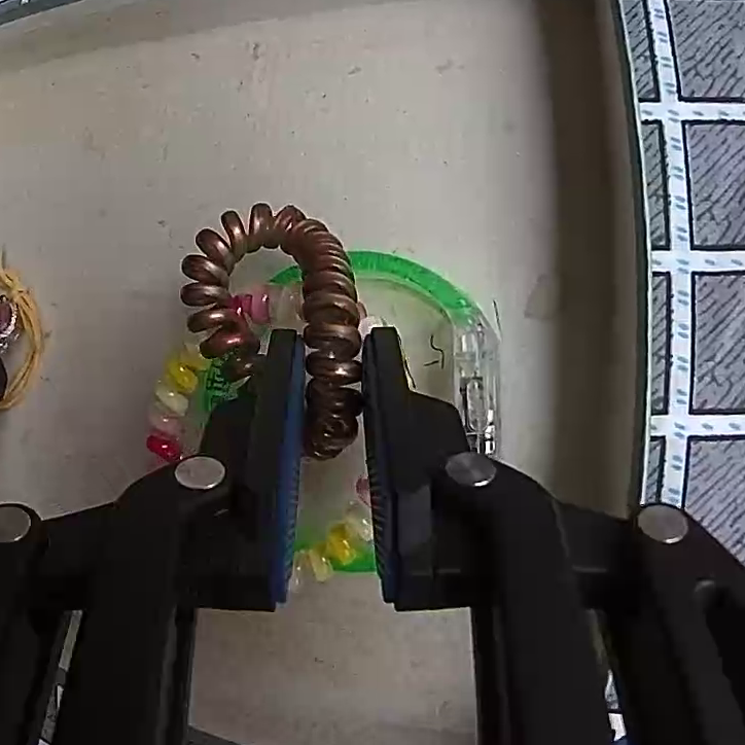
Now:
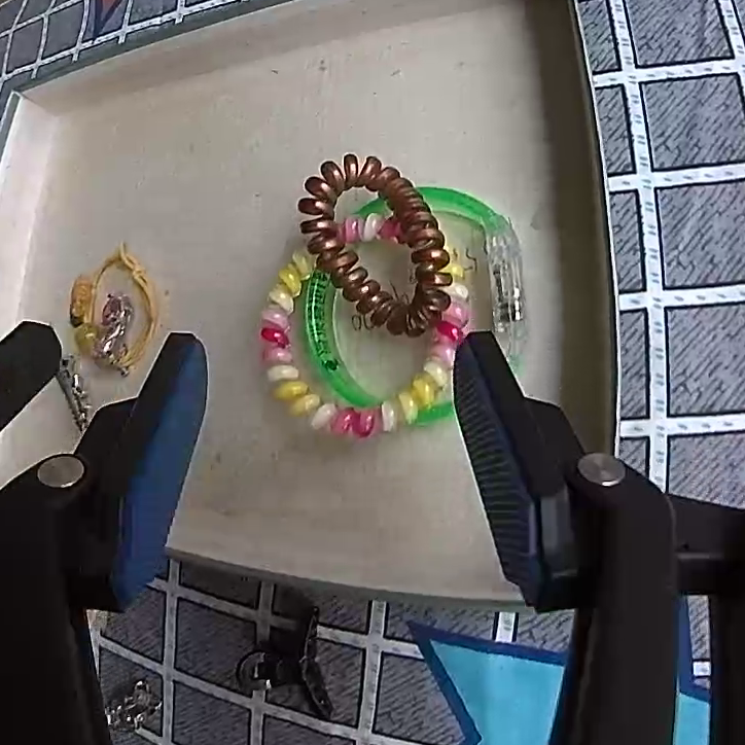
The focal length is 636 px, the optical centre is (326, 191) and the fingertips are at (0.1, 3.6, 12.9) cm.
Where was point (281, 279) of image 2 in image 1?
[170, 370]
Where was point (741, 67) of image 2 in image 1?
out of view
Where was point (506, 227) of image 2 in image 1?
[481, 319]
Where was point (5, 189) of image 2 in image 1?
out of view
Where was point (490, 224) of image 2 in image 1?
[458, 313]
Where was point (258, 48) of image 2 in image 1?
[182, 22]
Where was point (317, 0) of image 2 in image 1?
out of view
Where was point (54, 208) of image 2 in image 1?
out of view
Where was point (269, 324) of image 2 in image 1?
[155, 431]
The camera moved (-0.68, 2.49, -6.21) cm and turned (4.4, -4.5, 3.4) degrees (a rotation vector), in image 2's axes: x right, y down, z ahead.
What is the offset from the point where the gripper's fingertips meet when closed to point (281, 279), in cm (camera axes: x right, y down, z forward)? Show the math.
Match in image 1: (170, 370)
Lens distortion: small
Without the rotation = (170, 370) rotated by (-4.4, 4.5, -3.4) degrees = (231, 428)
Disparity in y = 428 − 279 = 149 px
Pixels from centre = 428 − 191 = 237 px
Depth = (focal length × move down − pixels from centre × move ahead) ÷ disparity = (636 × 2.49 − 237 × (-6.21)) ÷ 149 = (1583.64 − (-1471.77)) ÷ 149 = 3055.41 ÷ 149 = 20.5 cm
Right of the camera = (x − centre x) × depth ÷ focal length = (281 − 326) × 20.5 ÷ 636 = -1.5 cm
Down from the camera = (y − centre y) × depth ÷ focal length = (279 − 191) × 20.5 ÷ 636 = 2.8 cm
From the fingertips = (right, down, depth) − fingertips = (-1.5, 2.8, 20.5) − (0.1, 3.6, 12.9) = (-1.6, -0.8, 7.6) cm
Between the fingers? no
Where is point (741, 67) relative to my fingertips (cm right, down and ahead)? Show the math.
Match in image 1: out of view, so can't triangulate
Estimated depth ≈ 18.5 cm
Right of the camera ≈ 14.6 cm
Down from the camera ≈ -4.4 cm
From the fingertips = (right, down, depth) − fingertips = (14.6, -4.4, 18.5) − (0.1, 3.6, 12.9) = (14.5, -8.0, 5.6) cm
Between the fingers? no
